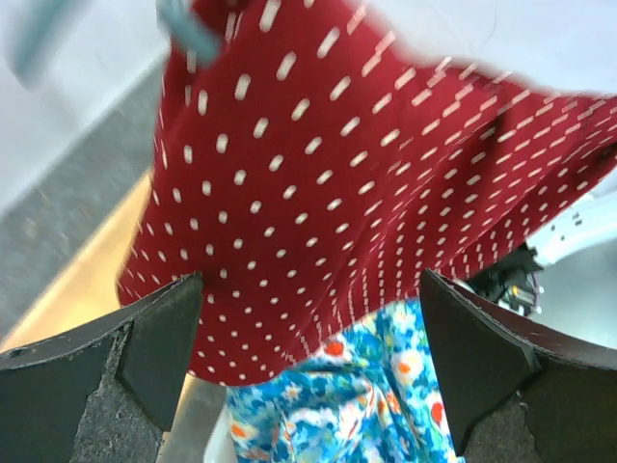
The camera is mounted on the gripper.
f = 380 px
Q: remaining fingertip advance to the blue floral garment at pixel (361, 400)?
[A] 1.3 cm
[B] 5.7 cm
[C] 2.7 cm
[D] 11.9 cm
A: C
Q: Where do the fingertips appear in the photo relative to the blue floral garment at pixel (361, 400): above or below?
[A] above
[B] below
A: A
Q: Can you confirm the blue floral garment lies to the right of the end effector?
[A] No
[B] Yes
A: B
